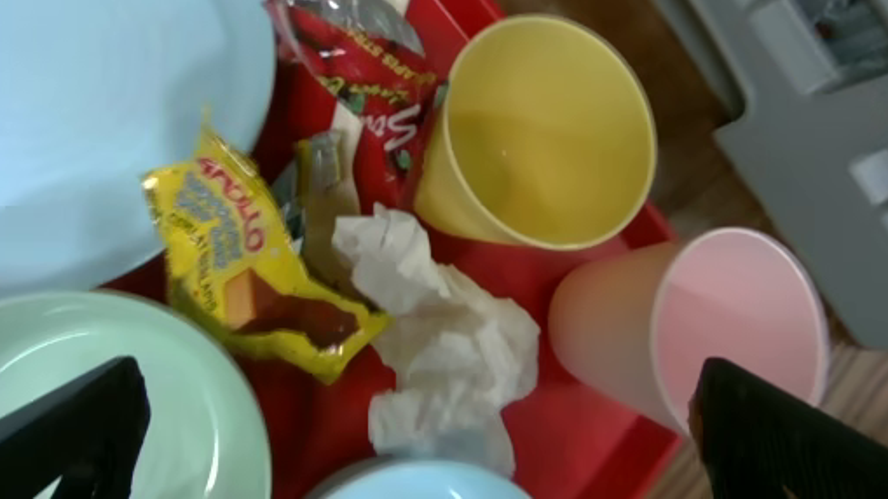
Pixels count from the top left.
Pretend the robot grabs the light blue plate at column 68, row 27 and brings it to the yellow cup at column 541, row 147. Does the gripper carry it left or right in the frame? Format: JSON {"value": "right"}
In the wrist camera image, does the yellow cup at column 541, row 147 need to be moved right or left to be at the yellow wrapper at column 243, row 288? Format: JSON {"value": "left"}
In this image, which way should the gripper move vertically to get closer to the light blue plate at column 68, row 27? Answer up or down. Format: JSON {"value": "up"}
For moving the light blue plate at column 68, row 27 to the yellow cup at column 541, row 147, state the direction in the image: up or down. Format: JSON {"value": "down"}
